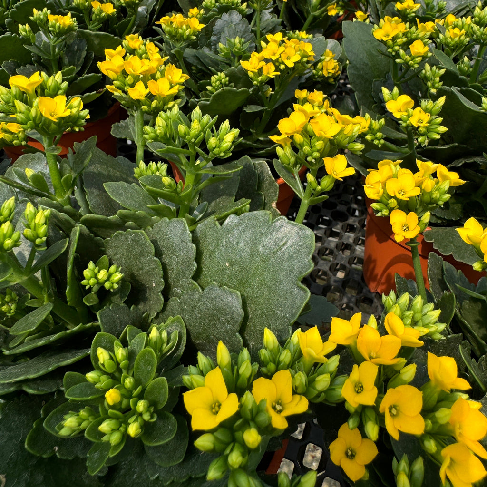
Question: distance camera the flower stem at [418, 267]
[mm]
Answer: 405

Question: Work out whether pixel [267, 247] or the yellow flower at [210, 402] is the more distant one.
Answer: pixel [267, 247]

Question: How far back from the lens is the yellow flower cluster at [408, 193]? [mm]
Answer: 383

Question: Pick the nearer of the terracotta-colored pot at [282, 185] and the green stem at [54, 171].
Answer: green stem

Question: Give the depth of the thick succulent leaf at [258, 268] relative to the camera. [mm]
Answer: 365

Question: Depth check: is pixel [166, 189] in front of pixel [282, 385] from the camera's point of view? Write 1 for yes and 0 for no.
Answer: 0

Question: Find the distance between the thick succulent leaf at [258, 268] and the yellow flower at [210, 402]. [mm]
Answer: 93

